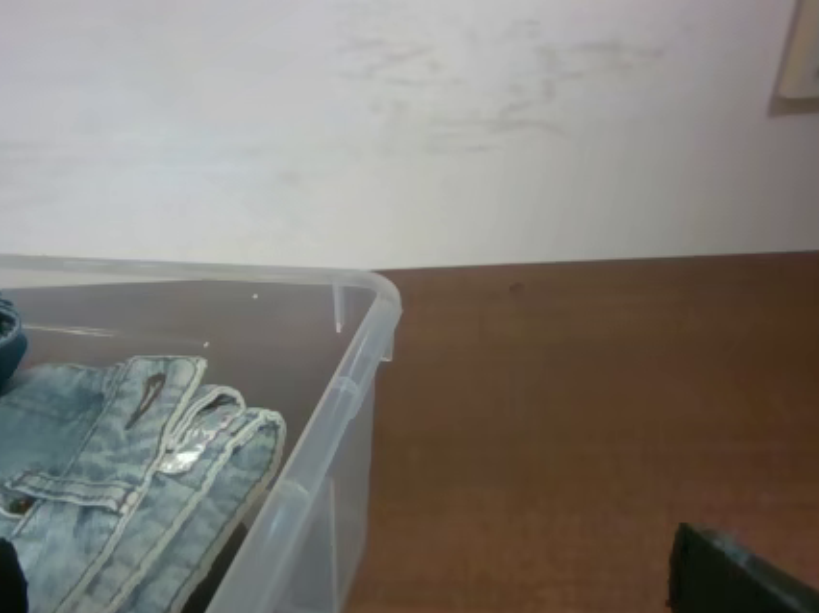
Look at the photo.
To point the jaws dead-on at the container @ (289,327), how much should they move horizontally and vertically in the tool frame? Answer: Left by 0.018 m and down by 0.062 m
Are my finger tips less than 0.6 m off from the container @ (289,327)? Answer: Yes
